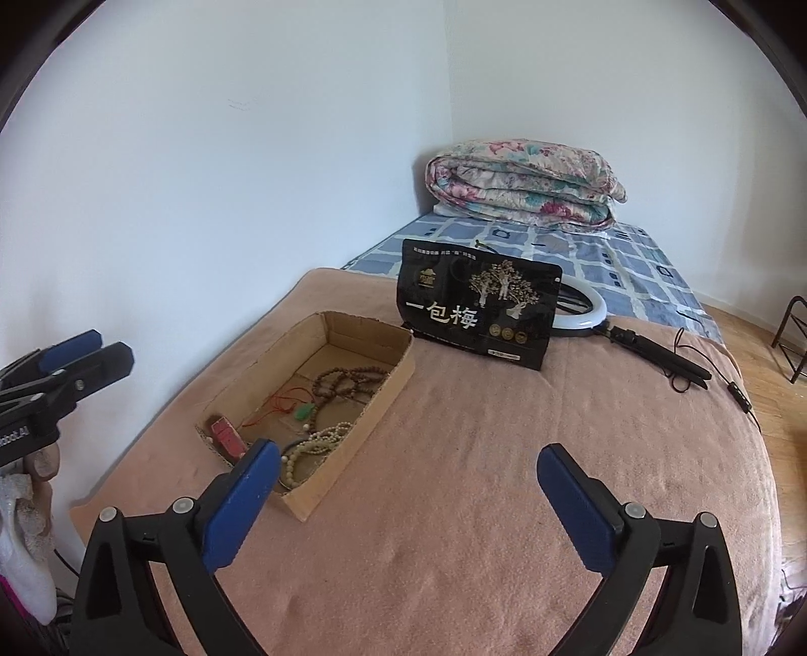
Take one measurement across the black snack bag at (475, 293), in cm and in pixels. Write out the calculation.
Physical span ≈ 14.3 cm
Endpoints: (464, 348), (484, 250)
Apparent span = √((484 - 464)² + (348 - 250)²) = 100 px
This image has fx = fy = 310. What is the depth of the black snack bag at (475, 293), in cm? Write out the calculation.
Depth = focal length × physical span / apparent span = 310 × 14.3 / 100 = 44.3 cm
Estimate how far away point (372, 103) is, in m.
0.69
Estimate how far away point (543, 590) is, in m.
0.19
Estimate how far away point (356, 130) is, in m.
0.69
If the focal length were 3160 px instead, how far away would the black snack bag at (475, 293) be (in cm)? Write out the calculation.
Depth = focal length × physical span / apparent span = 3160 × 14.3 / 100 = 451.9 cm
